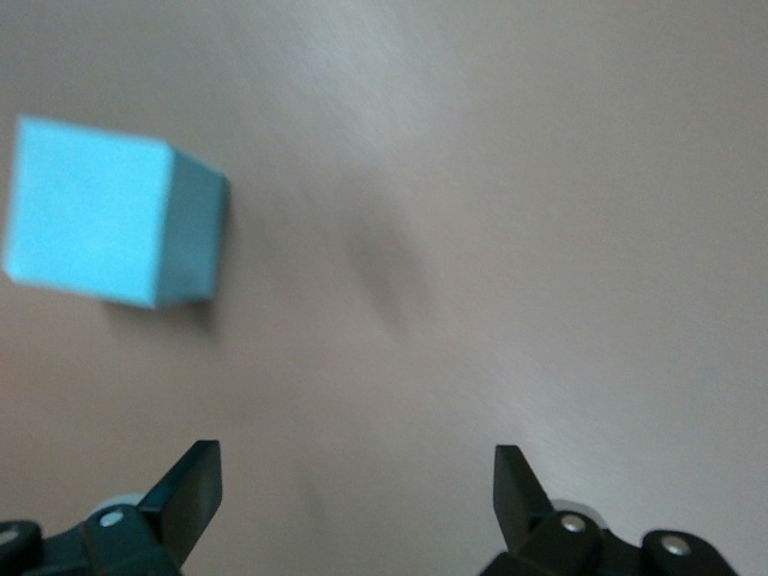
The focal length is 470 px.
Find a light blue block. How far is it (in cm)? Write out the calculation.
Position in the image: (115, 215)
Edge pixels: (100, 297), (129, 134)
Apparent size = √((129 − 100)² + (297 − 134)²) = 166 px
Actual size ≈ 6.3 cm
Distance from the camera = focal length × actual size ÷ apparent size = 470 × 6.3 ÷ 166 = 17.8 cm
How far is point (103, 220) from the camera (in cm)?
17.5
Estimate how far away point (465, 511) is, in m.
0.248
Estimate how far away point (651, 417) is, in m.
0.242
